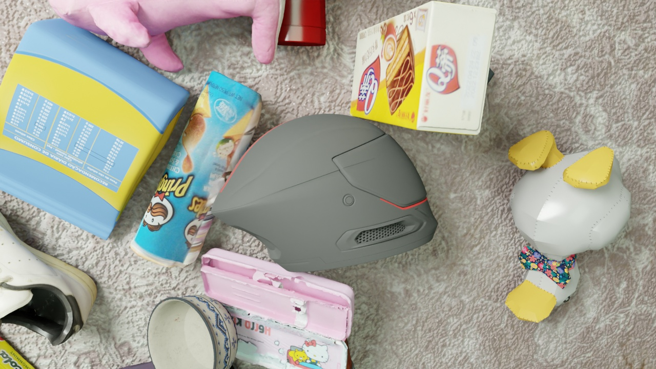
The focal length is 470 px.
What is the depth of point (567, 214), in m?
0.576
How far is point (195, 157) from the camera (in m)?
0.519
